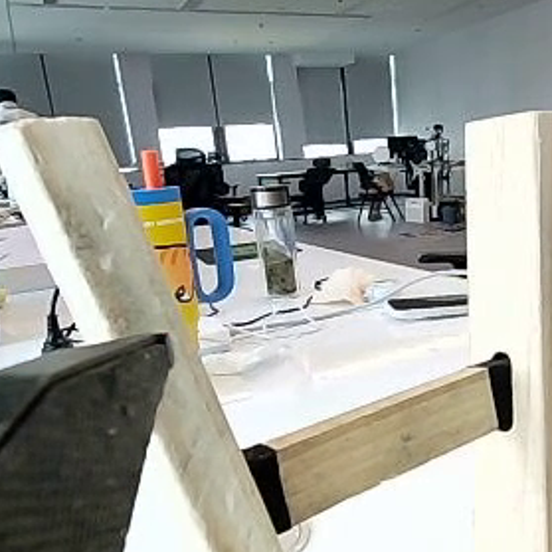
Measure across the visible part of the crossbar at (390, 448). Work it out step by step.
Real size ≈ 2.6 cm
Opposite edges: (374, 403), (400, 473)
Apparent size = √((400 - 374)² + (473 - 403)²) = 75 px
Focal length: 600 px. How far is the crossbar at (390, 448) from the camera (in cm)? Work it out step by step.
Depth = focal length × real size / apparent size = 600 × 2.6 / 75 = 20.8 cm
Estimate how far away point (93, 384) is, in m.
0.076
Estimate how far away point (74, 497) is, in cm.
7.1
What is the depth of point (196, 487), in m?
0.144
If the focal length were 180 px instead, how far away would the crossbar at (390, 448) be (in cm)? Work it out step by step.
Depth = focal length × real size / apparent size = 180 × 2.6 / 75 = 6.2 cm
